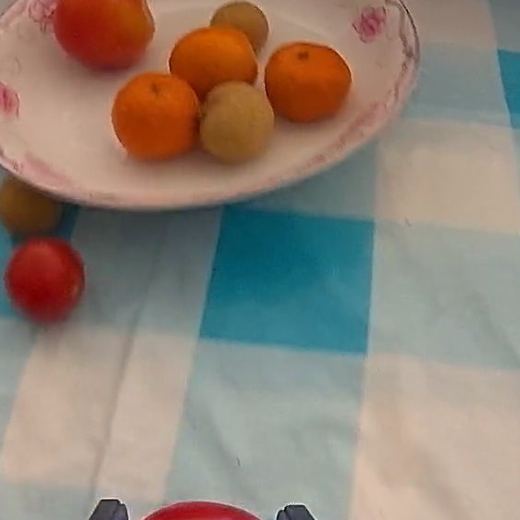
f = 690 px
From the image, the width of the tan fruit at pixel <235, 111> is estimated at 2.6 centimeters.
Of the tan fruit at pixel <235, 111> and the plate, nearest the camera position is the tan fruit.
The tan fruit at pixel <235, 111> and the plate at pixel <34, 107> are 9.3 centimeters apart.
